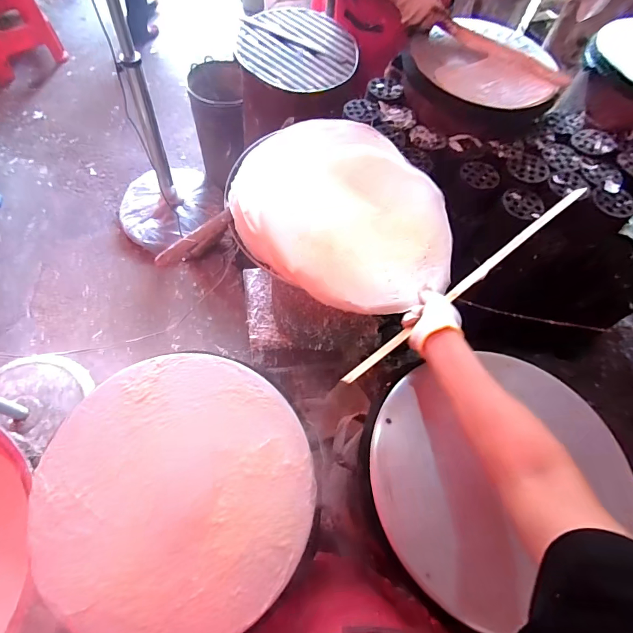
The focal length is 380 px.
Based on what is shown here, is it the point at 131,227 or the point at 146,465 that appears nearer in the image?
the point at 146,465

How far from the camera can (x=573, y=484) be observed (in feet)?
1.09

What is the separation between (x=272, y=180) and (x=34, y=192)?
5.176ft

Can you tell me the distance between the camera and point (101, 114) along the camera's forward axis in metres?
1.95

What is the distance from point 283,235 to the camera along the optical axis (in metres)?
0.64

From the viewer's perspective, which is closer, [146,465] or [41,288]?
[146,465]

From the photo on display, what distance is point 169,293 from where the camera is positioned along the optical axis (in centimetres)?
149.2

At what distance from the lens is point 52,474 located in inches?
18.81

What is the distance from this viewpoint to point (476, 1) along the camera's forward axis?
177.8 cm

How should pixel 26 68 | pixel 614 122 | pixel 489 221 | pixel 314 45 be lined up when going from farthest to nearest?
pixel 26 68 > pixel 314 45 > pixel 614 122 > pixel 489 221

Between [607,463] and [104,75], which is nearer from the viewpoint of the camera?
[607,463]

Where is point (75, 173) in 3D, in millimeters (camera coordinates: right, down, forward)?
(-1164, -687, 1754)

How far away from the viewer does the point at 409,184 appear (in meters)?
0.75

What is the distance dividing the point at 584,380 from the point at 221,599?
154.4 cm

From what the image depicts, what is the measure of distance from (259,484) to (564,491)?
0.34 meters

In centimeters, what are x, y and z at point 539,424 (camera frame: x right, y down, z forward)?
(21.7, 10.8, 38.3)

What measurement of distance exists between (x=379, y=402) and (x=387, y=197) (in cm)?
38.6

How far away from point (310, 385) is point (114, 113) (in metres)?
1.78

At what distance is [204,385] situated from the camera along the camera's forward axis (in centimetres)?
54.9

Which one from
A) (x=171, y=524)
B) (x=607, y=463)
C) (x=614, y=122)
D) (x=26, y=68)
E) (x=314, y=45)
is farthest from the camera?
(x=26, y=68)

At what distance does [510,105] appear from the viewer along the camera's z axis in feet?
3.26

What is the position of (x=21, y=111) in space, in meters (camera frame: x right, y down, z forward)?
(-1.536, -1.060, 1.880)

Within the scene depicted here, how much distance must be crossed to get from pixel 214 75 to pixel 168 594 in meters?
1.76
